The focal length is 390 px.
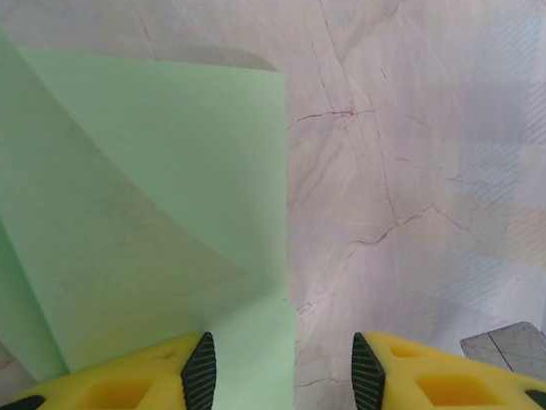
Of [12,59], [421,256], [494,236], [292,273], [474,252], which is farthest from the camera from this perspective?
[494,236]

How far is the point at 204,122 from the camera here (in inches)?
3.45

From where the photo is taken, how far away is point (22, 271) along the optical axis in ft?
0.218

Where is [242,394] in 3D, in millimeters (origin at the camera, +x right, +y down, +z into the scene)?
(-8, 53, 111)

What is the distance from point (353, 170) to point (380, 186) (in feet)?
0.066

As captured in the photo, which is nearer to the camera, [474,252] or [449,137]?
[449,137]

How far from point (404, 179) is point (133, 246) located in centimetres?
11.6

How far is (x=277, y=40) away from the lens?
99 millimetres

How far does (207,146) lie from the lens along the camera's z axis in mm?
89

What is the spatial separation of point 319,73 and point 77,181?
0.236 feet

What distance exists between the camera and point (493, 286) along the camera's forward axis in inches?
11.45

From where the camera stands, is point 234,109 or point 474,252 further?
point 474,252

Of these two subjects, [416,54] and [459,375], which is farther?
[416,54]

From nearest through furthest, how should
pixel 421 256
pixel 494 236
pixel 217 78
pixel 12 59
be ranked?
pixel 12 59
pixel 217 78
pixel 421 256
pixel 494 236

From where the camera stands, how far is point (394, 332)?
17.7 cm

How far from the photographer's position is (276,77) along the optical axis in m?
0.100

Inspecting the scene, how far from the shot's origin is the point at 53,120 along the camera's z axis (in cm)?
6.6

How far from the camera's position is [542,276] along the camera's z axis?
44.8cm

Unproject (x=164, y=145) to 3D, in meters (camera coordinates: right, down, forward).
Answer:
(-0.022, -0.012, 0.082)

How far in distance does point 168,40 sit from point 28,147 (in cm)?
3.3

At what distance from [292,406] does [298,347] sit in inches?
0.83

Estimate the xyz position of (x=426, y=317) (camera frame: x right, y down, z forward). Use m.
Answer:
(0.079, 0.058, 0.202)
